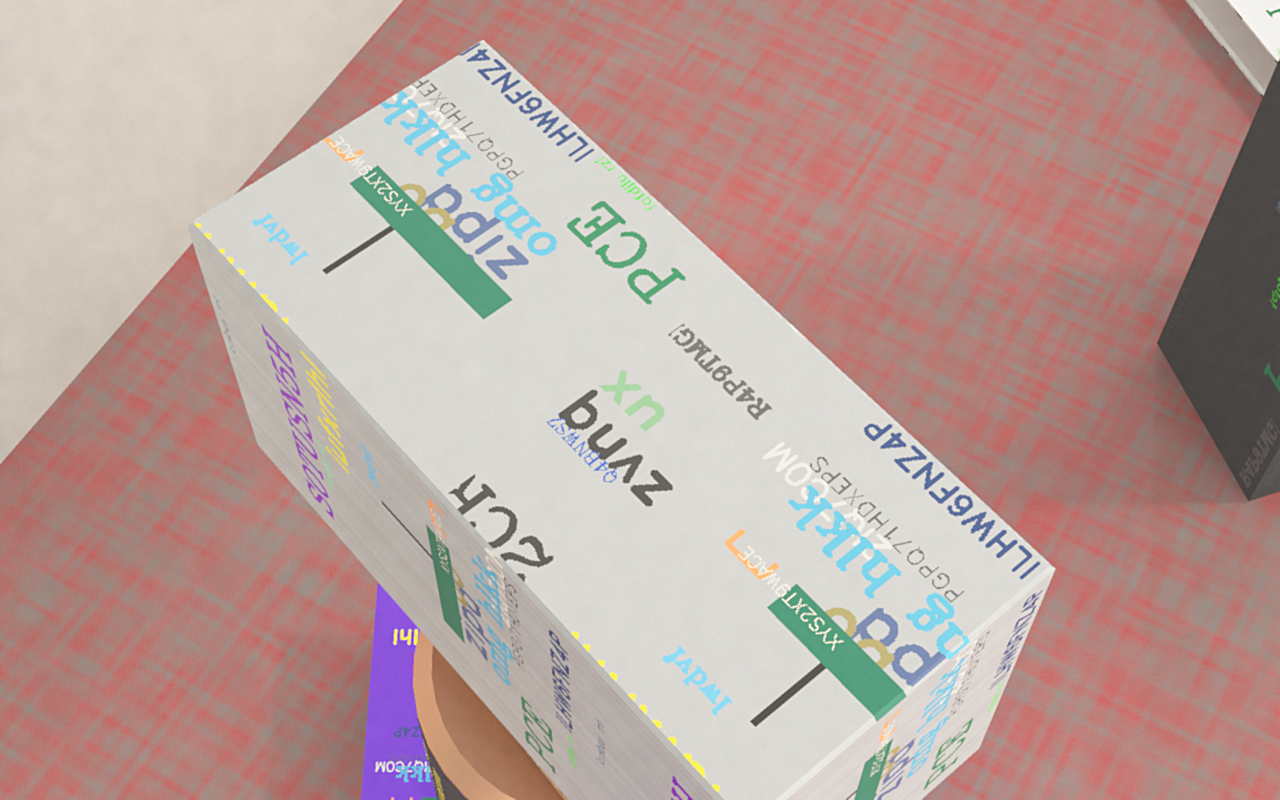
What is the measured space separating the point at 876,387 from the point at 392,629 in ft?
0.64

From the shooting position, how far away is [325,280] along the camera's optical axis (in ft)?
1.01

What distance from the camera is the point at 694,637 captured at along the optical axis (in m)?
0.28

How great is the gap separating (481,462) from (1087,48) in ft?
1.72

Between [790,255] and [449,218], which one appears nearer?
[449,218]

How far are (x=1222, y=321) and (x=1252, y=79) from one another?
0.16 m

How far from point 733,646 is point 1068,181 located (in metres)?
0.48

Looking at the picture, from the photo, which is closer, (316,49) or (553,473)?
(553,473)

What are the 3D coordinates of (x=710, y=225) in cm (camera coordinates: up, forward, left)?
(6.4, 70.7, -2.6)

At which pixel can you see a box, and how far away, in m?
(608, 463), 0.291 m

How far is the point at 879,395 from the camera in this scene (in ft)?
2.19

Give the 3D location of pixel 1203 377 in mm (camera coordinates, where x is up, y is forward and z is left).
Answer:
(8, 653, -191)

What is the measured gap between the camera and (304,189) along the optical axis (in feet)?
1.04

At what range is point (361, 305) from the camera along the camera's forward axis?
306mm

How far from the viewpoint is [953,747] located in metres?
0.33

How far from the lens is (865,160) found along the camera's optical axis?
2.372ft

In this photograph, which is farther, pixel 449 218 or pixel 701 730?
pixel 449 218

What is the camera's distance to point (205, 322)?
683 millimetres
